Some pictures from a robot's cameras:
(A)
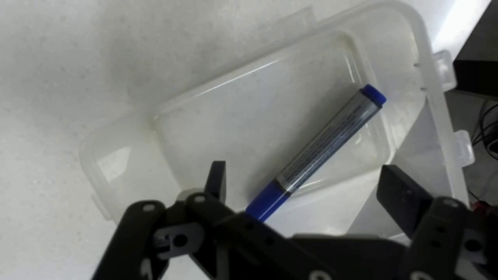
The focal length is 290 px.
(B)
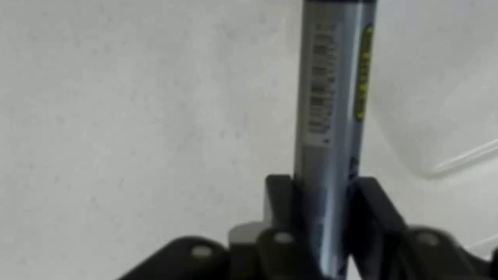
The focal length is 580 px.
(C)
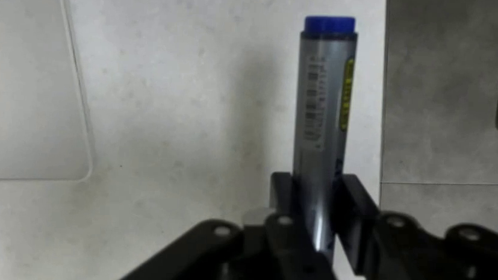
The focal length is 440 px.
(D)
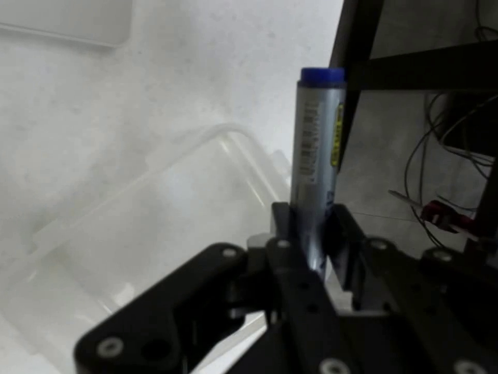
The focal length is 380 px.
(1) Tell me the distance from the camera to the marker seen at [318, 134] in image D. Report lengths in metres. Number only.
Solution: 0.144
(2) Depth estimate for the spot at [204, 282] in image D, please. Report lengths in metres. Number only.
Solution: 0.105
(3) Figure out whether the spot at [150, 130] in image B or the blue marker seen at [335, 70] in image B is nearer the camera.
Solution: blue marker seen at [335, 70] in image B
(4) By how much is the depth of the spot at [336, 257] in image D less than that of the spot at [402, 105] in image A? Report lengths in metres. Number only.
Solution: 0.046
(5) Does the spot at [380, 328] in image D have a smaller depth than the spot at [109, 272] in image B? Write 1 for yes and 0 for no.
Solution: 1
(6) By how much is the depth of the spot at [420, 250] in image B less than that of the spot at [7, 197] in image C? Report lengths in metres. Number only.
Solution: 0.133
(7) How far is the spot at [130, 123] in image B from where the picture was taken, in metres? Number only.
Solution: 0.339
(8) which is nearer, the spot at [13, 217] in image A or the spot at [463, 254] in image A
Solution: spot at [463, 254] in image A
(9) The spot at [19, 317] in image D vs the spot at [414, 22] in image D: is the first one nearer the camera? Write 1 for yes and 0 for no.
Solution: 1
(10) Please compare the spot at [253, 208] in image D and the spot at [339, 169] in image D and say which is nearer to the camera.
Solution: spot at [253, 208] in image D
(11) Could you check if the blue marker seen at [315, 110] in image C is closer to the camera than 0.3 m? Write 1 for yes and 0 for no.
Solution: 1
